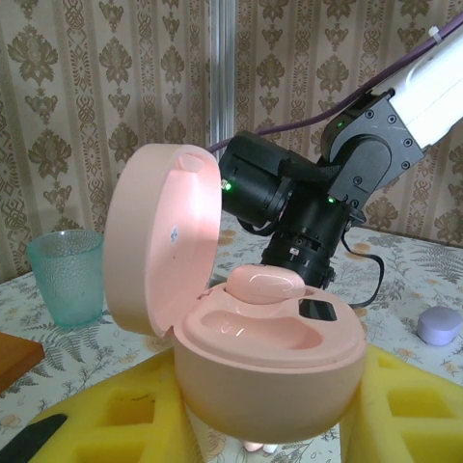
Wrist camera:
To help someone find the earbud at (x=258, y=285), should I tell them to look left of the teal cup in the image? no
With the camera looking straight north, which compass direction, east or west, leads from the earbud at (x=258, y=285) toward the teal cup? west
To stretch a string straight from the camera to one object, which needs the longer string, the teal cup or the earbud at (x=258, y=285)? the teal cup
